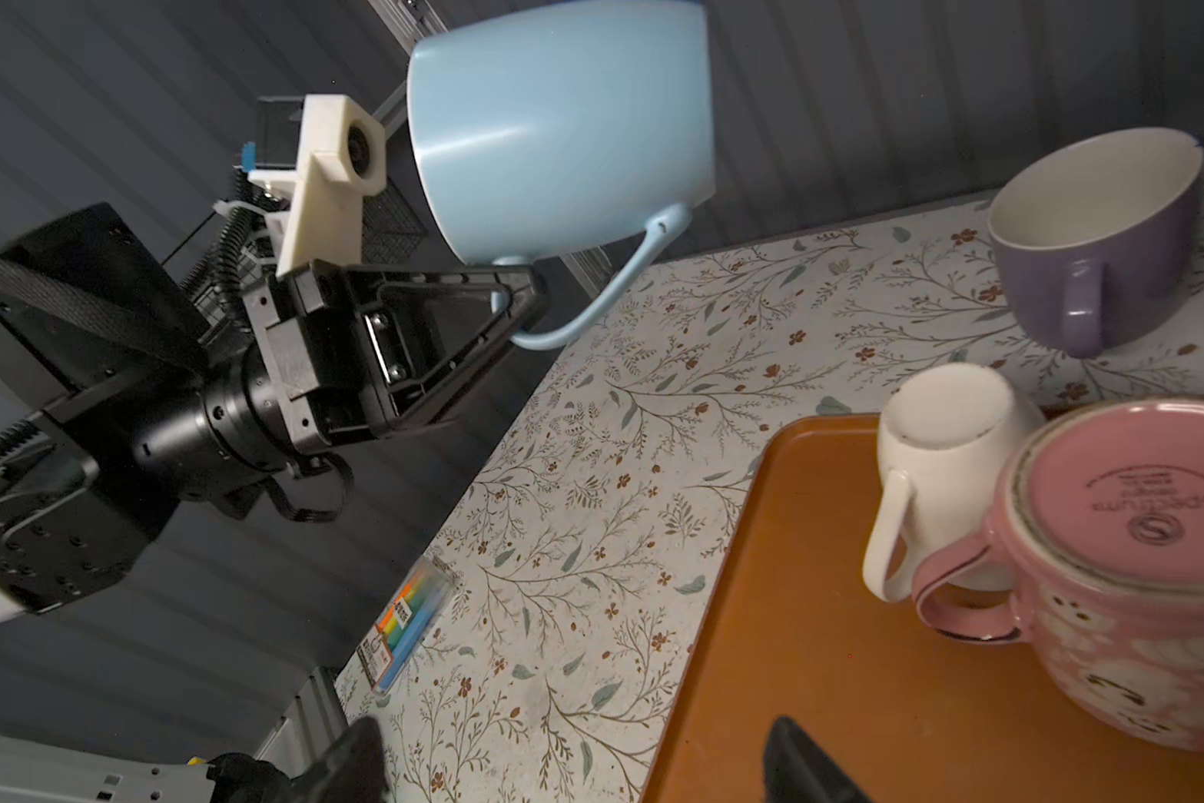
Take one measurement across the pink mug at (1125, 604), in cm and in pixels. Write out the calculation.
True span ≈ 12.9 cm
Edges: (1125, 403), (1125, 731)
Span in the image = 731 - 403 = 328 px
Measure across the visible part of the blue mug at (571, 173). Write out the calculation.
True span ≈ 10.3 cm
Edges: (423, 185), (713, 163)
Span in the image = √((713 - 423)² + (185 - 163)²) = 291 px
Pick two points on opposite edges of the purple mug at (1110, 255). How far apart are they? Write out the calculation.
True span ≈ 11.5 cm
Edges: (1082, 140), (1132, 340)
Span in the image = √((1132 - 1082)² + (340 - 140)²) = 206 px
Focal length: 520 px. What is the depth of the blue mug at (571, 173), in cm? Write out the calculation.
Distance = focal length × true span / span in the image = 520 × 10.3 / 291 = 18.4 cm
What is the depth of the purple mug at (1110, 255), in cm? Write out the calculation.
Distance = focal length × true span / span in the image = 520 × 11.5 / 206 = 29.0 cm
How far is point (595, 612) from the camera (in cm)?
46.2
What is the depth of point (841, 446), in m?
0.394
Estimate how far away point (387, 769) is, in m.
0.518
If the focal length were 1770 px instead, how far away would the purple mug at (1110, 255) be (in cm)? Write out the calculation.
Distance = focal length × true span / span in the image = 1770 × 11.5 / 206 = 98.8 cm
